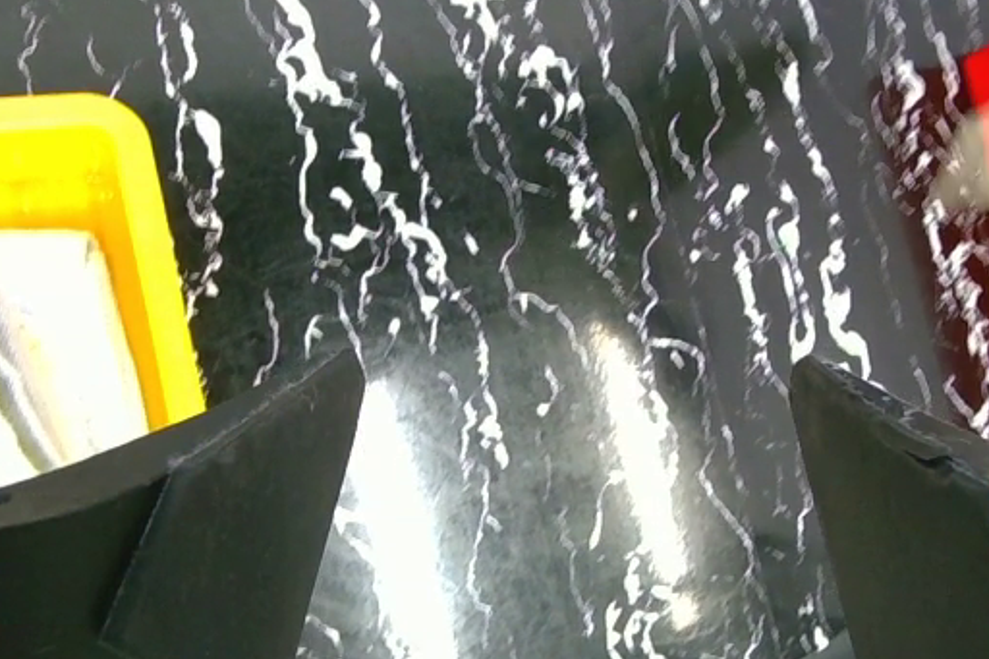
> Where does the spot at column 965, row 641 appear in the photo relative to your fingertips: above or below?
below
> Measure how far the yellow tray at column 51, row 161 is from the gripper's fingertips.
approx 25.7 centimetres
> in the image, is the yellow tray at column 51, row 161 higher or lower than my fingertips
higher
